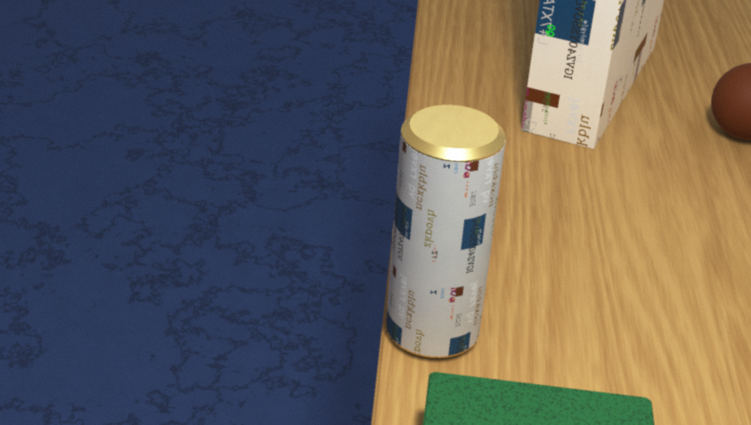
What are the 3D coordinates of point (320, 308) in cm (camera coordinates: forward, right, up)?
(171.4, -8.2, -14.2)

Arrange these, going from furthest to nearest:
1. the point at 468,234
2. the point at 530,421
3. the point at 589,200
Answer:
the point at 589,200 → the point at 468,234 → the point at 530,421

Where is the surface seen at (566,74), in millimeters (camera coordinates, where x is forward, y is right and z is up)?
(823, 135, 97)

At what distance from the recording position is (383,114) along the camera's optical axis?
87.38 inches

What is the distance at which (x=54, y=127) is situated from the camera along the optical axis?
2112mm

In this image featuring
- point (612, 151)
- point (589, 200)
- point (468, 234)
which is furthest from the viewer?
point (612, 151)

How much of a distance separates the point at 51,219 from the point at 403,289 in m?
1.357

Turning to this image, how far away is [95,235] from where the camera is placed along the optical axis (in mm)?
1836

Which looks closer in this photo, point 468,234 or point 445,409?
point 445,409

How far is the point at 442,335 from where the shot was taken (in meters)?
0.627

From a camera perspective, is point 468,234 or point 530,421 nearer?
point 530,421

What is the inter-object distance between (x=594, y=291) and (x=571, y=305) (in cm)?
2.2

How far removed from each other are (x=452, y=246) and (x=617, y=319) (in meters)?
0.140

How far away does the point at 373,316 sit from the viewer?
1.706 meters

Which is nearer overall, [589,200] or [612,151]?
[589,200]

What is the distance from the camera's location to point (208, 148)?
2.079 metres

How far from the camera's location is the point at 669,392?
62.8cm

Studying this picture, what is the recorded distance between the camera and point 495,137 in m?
0.578

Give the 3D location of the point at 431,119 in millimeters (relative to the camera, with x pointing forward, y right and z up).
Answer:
(591, 29, 47)

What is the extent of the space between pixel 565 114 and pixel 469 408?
0.342 m

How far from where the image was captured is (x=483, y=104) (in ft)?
2.931

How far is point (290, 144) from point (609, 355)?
1.496m

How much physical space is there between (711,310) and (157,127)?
157.5 cm
